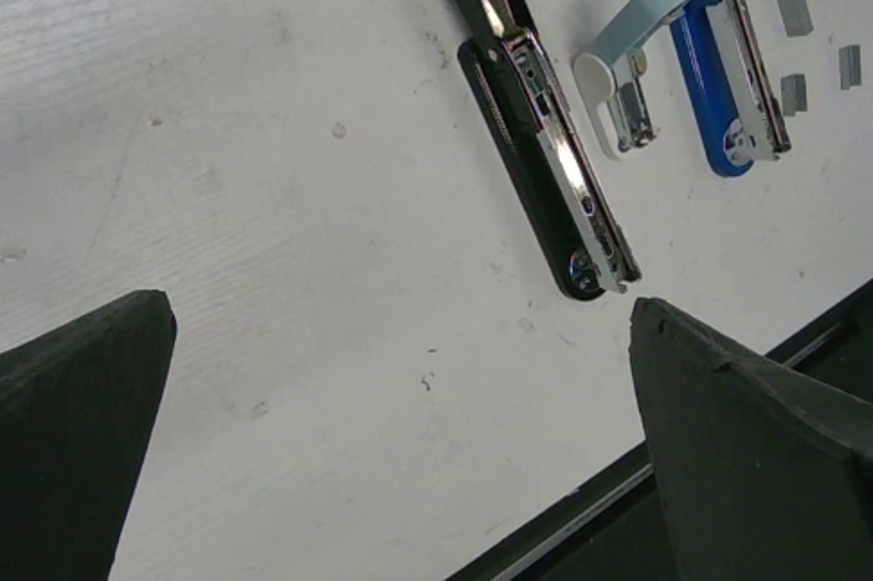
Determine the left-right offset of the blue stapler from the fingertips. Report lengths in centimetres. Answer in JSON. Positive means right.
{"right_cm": 17.9}
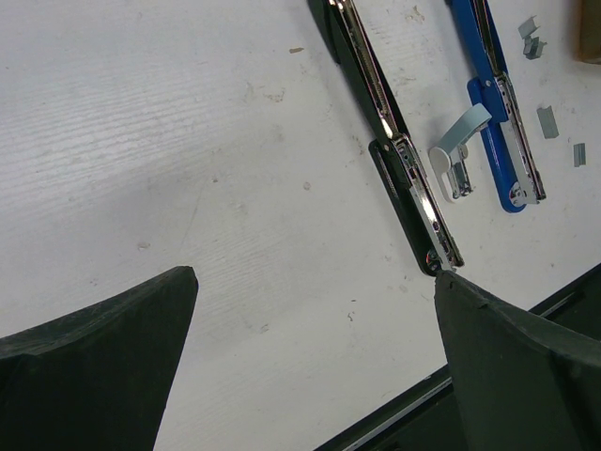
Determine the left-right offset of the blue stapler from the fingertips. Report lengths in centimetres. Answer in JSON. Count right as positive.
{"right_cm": 20.3}
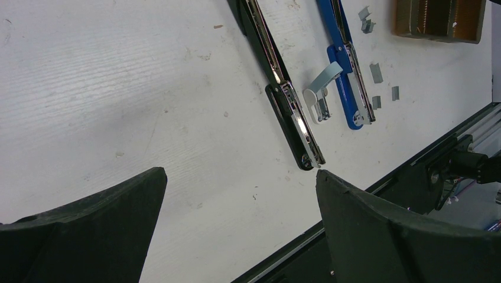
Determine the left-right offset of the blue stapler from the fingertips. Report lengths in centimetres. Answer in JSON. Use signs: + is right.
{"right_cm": 19.1}
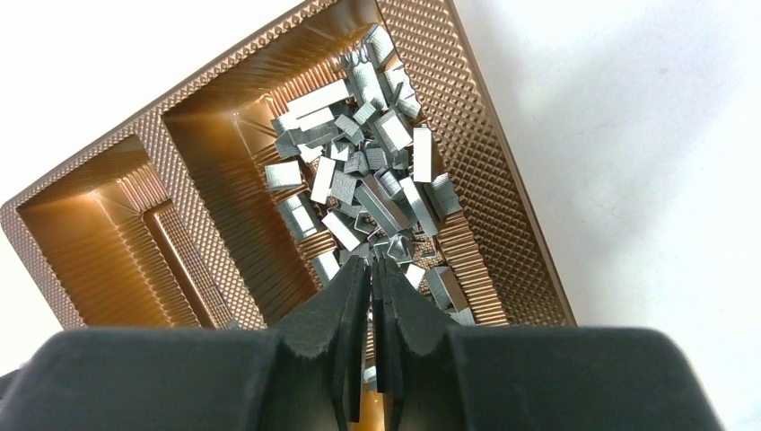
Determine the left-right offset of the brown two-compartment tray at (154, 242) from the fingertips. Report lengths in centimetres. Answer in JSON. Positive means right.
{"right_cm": -13.2}
